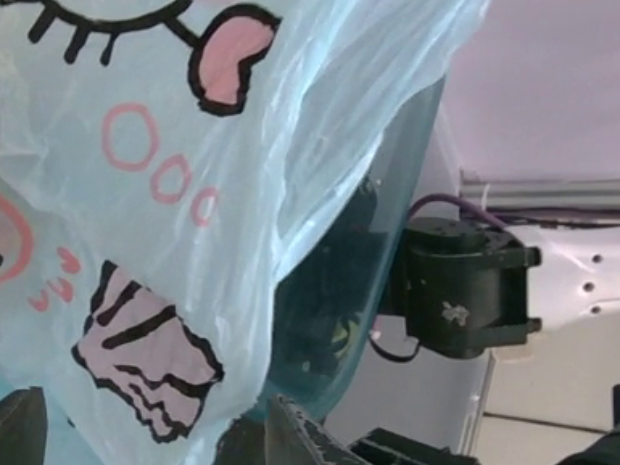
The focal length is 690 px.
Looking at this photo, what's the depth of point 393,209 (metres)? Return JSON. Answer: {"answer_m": 0.487}
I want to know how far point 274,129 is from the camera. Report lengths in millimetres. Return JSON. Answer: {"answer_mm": 127}
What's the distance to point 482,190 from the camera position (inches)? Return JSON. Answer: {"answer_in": 34.2}
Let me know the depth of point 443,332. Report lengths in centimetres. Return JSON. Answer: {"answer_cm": 47.5}
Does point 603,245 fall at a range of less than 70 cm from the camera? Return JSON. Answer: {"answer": true}
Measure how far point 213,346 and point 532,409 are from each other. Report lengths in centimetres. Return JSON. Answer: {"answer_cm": 270.7}
